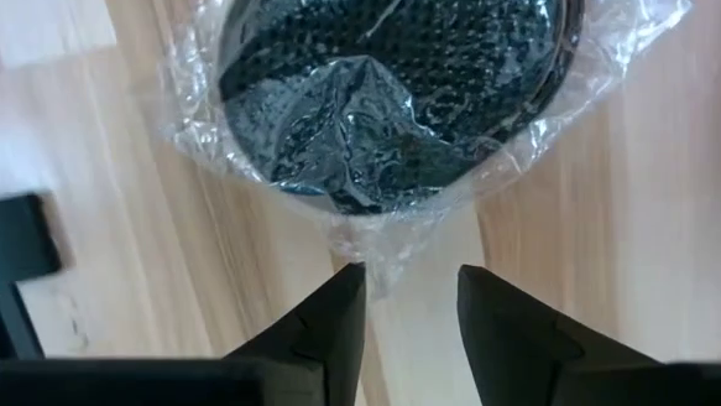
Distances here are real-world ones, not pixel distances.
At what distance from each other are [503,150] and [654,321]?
0.231 ft

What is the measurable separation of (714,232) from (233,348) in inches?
5.78

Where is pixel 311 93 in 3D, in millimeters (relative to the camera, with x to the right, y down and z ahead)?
(-13, -29, 106)

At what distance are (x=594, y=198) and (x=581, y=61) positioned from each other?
38 mm

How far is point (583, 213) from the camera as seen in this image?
11.2 cm

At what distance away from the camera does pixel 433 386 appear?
0.408 feet

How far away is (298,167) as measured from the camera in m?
0.110

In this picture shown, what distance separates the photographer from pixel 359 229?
115 mm

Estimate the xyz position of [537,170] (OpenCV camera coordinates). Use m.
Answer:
(0.049, -0.009, 0.110)

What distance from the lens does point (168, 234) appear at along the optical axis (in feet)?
0.396

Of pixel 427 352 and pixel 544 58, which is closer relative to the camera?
pixel 544 58

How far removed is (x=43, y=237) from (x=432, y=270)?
0.115 m

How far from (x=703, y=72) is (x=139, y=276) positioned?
17.0 cm

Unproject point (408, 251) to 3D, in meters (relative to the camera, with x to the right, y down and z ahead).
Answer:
(0.014, 0.014, 0.117)

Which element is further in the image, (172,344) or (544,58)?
(172,344)

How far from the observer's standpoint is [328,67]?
104mm

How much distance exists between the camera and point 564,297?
11.7 cm

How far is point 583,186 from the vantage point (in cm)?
11.0

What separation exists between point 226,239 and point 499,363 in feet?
0.268

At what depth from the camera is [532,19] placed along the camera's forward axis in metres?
0.099
